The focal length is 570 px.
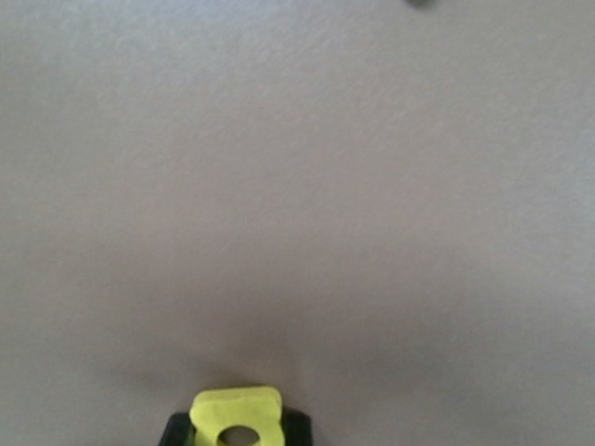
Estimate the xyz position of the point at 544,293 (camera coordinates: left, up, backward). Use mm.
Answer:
(-67, -19, -154)

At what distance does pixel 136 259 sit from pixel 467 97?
9.5 centimetres

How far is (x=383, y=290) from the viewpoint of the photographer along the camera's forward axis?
15.2cm

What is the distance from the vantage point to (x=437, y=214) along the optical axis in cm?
15.0

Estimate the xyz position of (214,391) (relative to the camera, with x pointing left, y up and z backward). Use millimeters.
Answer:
(23, -46, -152)

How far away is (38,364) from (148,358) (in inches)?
1.19

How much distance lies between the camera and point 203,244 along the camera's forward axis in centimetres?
14.8

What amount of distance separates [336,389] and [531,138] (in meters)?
0.084

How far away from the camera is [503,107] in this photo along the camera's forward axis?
0.481 ft

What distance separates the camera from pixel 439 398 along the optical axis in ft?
0.513

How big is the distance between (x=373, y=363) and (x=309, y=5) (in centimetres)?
9.5

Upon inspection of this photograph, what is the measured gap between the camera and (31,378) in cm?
15.1

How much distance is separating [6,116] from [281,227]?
0.248 ft

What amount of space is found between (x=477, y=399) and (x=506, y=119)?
7.6cm

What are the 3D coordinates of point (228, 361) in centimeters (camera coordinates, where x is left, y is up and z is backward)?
(1.9, -3.8, -15.3)

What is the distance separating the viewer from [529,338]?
15.5 cm

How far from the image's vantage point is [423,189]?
149 mm

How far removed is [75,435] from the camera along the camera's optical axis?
0.154m
